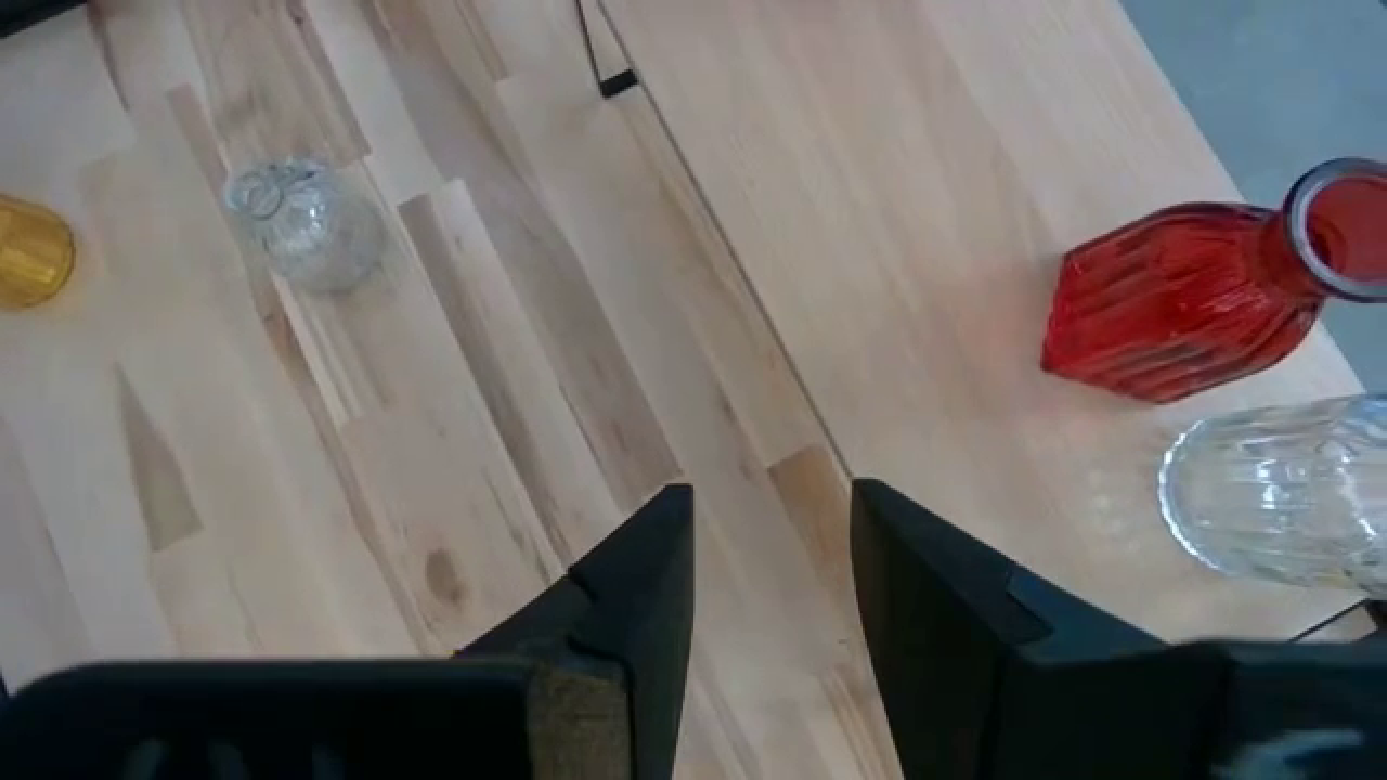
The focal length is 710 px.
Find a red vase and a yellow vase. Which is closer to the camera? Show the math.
Red vase: at (1193, 293), depth ≈ 21.4 cm
Yellow vase: at (35, 235), depth ≈ 41.4 cm
Compare the depths: 21.4 < 41.4
Answer: red vase
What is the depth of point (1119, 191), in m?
0.29
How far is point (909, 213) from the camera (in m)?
0.29
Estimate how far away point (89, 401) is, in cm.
42.3
